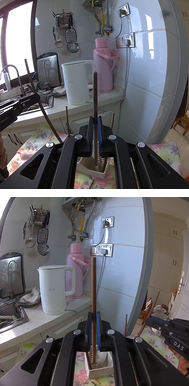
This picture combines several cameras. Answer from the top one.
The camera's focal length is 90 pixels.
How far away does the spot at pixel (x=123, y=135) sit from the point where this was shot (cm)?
It's 72.9 cm away.
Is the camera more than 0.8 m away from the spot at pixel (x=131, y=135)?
no
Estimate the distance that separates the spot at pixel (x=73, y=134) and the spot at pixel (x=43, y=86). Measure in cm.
My estimate is 59.6 cm.
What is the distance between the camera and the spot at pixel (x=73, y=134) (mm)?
617 mm from the camera.
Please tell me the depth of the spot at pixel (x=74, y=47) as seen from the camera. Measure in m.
The spot at pixel (x=74, y=47) sits about 0.682 m away.
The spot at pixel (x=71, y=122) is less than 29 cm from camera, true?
no
